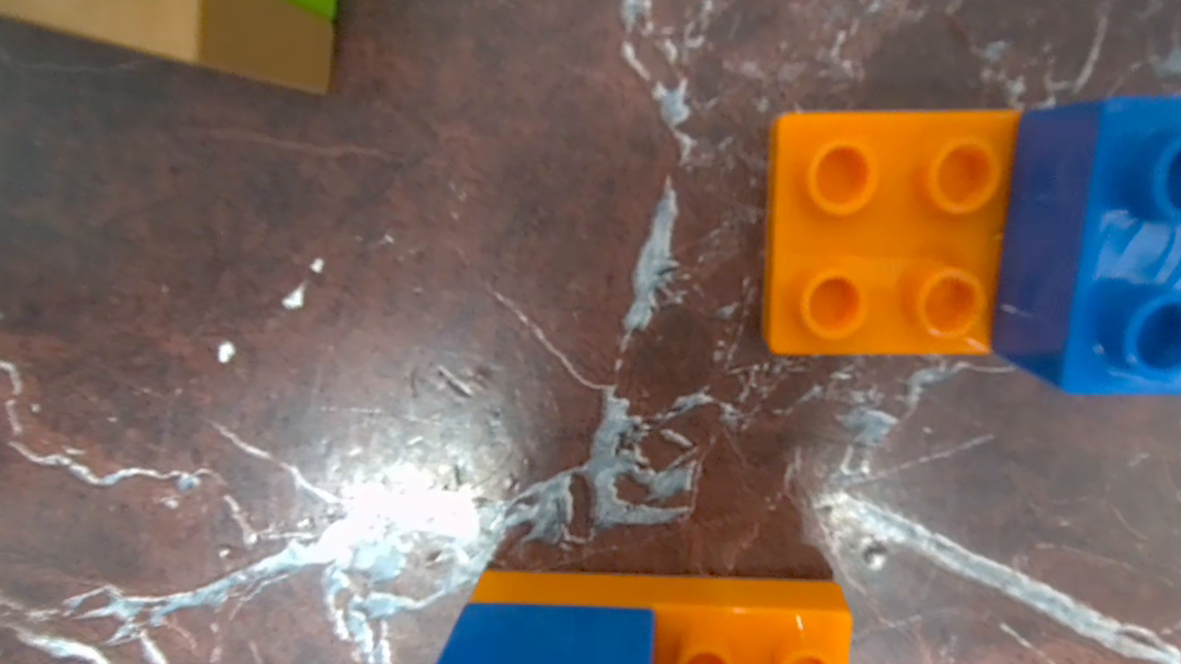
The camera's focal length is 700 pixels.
For a two-finger grasp, how wide is the orange brick @ [890, 188]?
I'd estimate 3.3 centimeters.
Could you estimate how far the orange brick @ [890, 188] is from the camera?
Approximately 9.5 centimeters.
